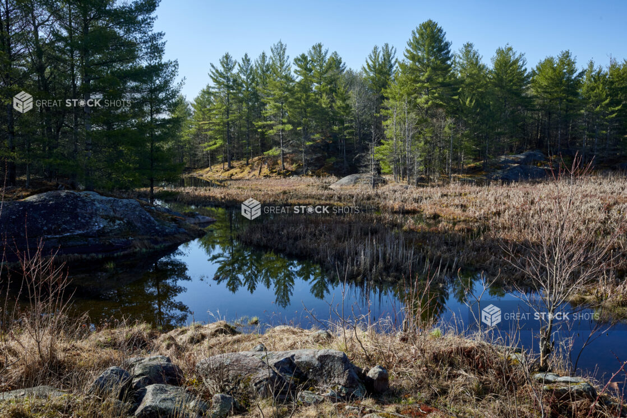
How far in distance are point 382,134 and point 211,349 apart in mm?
41586

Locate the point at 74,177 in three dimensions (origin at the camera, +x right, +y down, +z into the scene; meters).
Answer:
(-11.79, -1.58, 15.63)

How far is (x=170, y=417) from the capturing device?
2.57 m

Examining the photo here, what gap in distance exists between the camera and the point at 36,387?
2775mm

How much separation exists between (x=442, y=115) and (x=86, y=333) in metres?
31.3

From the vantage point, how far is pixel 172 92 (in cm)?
1775

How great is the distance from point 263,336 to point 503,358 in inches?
130

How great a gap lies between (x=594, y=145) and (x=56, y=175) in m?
54.0

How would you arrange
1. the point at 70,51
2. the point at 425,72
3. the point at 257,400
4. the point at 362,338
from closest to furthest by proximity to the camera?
the point at 257,400
the point at 362,338
the point at 70,51
the point at 425,72

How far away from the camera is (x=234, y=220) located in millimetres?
17828

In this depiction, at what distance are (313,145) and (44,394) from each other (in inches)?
1814

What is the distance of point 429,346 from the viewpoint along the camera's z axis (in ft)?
12.1

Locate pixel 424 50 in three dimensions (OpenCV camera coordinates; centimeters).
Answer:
(1124, -1596, 3194)

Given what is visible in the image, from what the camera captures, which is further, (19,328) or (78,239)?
(78,239)

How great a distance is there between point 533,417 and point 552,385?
0.58 metres

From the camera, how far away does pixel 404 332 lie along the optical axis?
13.8 feet

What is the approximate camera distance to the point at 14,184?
15.3 metres

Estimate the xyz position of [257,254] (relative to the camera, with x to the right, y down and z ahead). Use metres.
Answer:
(-2.11, 1.70, 11.85)

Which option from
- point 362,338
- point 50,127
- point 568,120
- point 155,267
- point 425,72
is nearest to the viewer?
point 362,338

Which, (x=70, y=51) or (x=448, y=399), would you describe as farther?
(x=70, y=51)

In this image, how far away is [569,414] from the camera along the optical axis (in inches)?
113

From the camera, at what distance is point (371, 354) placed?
151 inches
